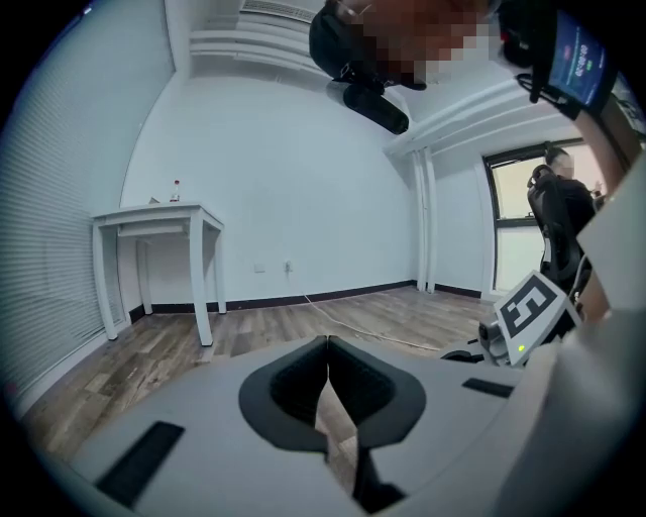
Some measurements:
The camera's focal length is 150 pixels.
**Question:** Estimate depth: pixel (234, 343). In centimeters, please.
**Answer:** Roughly 71.1 cm from the viewpoint.

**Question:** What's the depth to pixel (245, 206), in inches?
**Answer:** I'd estimate 46.9 in.

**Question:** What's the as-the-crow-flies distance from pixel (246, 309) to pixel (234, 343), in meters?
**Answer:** Around 0.547 m, point to point.

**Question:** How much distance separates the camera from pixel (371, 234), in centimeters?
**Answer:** Pixel (371, 234) sits about 177.8 cm away.

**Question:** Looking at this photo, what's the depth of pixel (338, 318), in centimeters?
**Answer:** It's roughly 111.1 cm from the lens.

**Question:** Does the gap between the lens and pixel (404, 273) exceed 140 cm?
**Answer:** yes

